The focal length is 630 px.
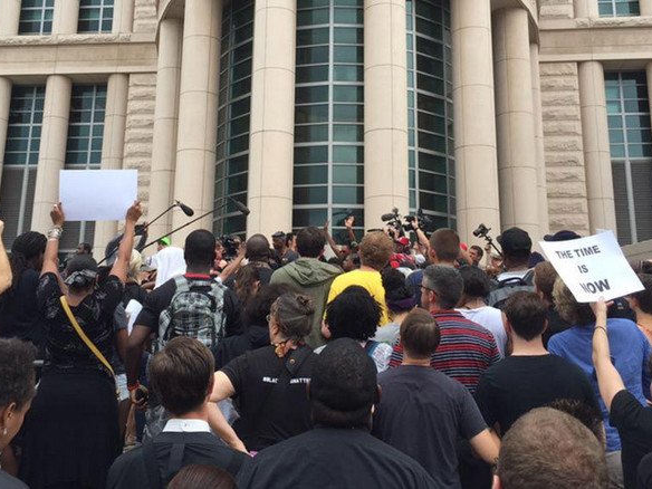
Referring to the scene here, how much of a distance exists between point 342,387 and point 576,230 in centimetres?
2296

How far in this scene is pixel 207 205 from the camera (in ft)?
62.2

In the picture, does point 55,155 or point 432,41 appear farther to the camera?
point 55,155

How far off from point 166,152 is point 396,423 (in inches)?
760

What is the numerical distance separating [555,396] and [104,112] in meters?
25.0

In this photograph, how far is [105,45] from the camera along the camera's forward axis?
25.1 m

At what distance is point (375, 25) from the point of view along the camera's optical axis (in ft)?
55.2

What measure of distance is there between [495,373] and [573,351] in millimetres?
838

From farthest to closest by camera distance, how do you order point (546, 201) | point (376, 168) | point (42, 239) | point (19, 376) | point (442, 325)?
point (546, 201), point (376, 168), point (42, 239), point (442, 325), point (19, 376)

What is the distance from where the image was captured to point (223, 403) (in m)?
4.38

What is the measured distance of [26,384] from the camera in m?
2.55

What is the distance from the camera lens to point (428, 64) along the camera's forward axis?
19.3 meters

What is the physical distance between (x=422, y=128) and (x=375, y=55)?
3023mm

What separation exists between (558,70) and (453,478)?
2408 centimetres

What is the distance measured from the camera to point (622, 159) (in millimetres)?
24400

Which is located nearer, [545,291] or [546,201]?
[545,291]

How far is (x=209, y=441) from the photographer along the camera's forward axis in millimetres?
2860

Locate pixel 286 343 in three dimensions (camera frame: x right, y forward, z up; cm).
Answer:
(-25, 388, -61)

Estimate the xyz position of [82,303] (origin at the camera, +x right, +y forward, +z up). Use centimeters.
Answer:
(-171, 433, -41)

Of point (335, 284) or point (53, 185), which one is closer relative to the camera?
point (335, 284)

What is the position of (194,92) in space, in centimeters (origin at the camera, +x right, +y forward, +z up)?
(-400, 1898, 464)

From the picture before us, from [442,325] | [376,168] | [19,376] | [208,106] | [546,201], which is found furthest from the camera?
[546,201]

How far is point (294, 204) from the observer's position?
17714mm
